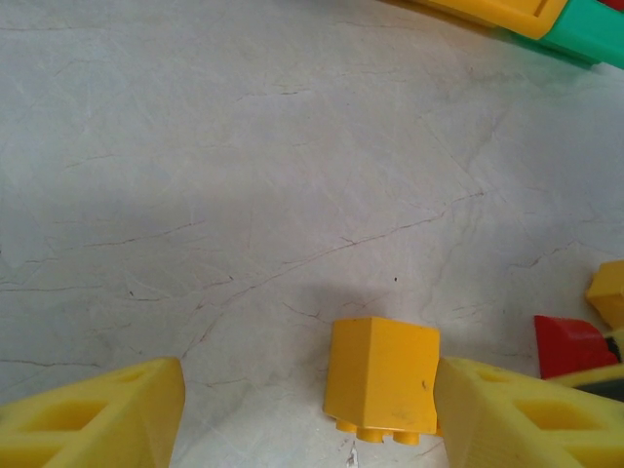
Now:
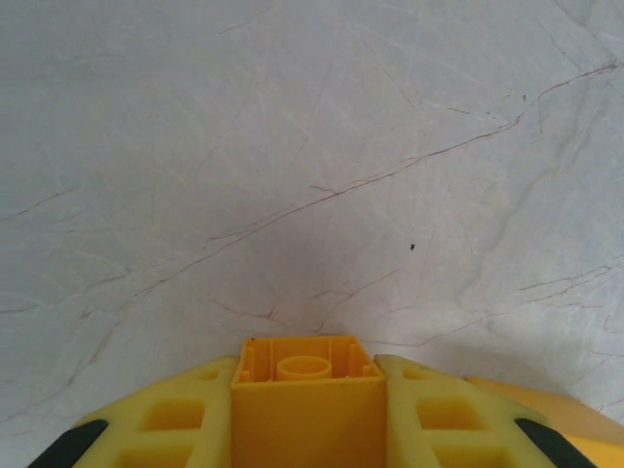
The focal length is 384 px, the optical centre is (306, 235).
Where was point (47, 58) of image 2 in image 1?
[194, 143]
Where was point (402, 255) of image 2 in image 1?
[390, 284]
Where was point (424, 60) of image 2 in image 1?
[396, 177]
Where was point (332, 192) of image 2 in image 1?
[352, 242]
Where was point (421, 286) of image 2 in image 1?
[401, 303]
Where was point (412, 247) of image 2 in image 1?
[395, 279]
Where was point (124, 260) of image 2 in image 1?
[229, 271]
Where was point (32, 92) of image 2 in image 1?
[182, 160]
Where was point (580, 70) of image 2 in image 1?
[468, 193]
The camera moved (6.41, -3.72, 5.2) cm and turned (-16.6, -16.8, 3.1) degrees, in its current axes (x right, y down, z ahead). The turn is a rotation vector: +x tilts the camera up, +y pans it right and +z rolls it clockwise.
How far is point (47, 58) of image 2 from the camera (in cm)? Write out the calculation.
Match in image 1: (194, 143)
Lens distortion: small
Corrected for the turn = (194, 143) rotated by (16.6, 16.8, -3.1) degrees = (296, 24)
Parallax in x = 296 - 47 = 249 px
Pixels from centre = 296 - 306 = -10 px
Depth = (focal length * move right - pixels from centre * move ahead) / parallax = (384 * 6.41 - (-10) * 5.2) / 249 = (2461.44 - (-52)) / 249 = 2513.44 / 249 = 10.1 cm
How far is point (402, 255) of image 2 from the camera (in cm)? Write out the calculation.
Match in image 1: (390, 284)
Lens distortion: small
Corrected for the turn = (390, 284) rotated by (16.6, 16.8, -3.1) degrees = (522, 162)
Parallax in x = 522 - 402 = 120 px
Pixels from centre = 522 - 306 = 216 px
Depth = (focal length * move right - pixels from centre * move ahead) / parallax = (384 * 6.41 - 216 * 5.2) / 120 = (2461.44 - 1123.2) / 120 = 1338.24 / 120 = 11.2 cm
